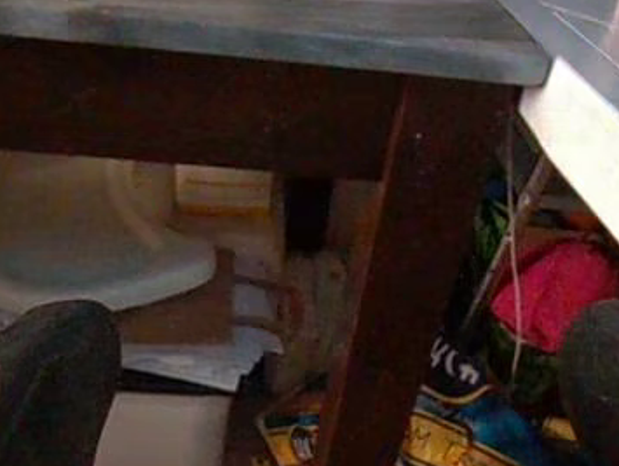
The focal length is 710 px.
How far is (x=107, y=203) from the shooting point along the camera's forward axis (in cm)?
90.9

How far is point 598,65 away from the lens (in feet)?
1.276

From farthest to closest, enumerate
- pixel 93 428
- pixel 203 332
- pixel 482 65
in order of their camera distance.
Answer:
pixel 203 332, pixel 482 65, pixel 93 428

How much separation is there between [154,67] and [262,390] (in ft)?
1.894

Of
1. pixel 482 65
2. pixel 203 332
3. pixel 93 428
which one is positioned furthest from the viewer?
pixel 203 332

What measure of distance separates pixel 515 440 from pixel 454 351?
0.129 metres

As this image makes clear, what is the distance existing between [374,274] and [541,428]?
0.511m

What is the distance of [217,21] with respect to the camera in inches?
14.76

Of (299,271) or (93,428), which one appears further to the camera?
(299,271)

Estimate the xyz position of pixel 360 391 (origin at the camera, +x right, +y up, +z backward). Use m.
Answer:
(0.038, -0.120, -0.530)

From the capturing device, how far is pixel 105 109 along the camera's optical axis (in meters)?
0.408

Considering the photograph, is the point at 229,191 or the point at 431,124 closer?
the point at 431,124

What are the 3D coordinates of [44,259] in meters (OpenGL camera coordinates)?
(-0.308, -0.031, -0.825)

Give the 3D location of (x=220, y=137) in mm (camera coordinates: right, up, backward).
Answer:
(-51, 55, -421)

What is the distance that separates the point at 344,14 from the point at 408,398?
0.925 feet

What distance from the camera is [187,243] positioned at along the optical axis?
0.871 metres

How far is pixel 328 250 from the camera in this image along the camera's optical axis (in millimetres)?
984

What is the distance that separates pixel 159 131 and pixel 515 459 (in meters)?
0.620

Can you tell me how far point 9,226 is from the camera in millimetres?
853

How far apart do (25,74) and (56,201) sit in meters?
0.534

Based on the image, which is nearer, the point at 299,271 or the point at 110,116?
the point at 110,116

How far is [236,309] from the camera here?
0.858 meters

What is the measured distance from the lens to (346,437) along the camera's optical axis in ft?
1.838
